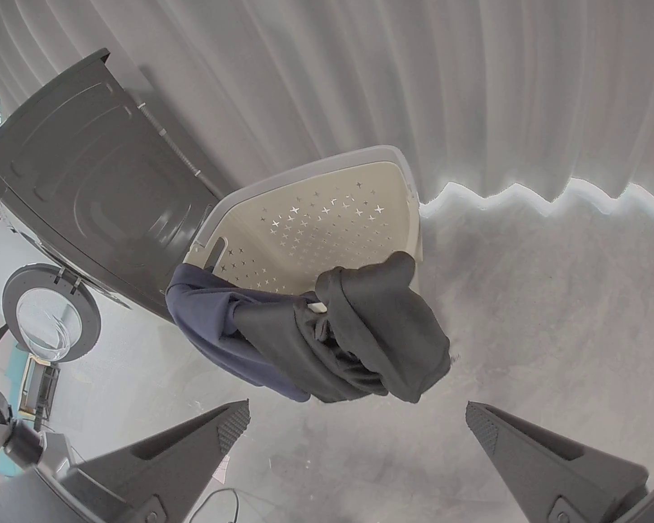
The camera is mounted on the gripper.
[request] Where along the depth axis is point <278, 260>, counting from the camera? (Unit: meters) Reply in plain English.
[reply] From where the picture was taken, point <278, 260> is about 0.578 meters away.
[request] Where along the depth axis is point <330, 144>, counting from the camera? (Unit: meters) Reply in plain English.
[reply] From where the picture was taken, point <330, 144> is about 0.679 meters away.
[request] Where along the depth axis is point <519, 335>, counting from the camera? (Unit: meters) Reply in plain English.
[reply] From where the picture was taken, point <519, 335> is about 0.377 meters away.
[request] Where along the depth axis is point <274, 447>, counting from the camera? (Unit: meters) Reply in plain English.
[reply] From where the picture was taken, point <274, 447> is about 0.445 meters away.
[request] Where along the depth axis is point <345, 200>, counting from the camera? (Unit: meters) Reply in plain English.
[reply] From where the picture was taken, point <345, 200> is about 0.422 meters away.
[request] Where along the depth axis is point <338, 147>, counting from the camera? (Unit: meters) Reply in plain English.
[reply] From where the picture was taken, point <338, 147> is about 0.599 meters away.
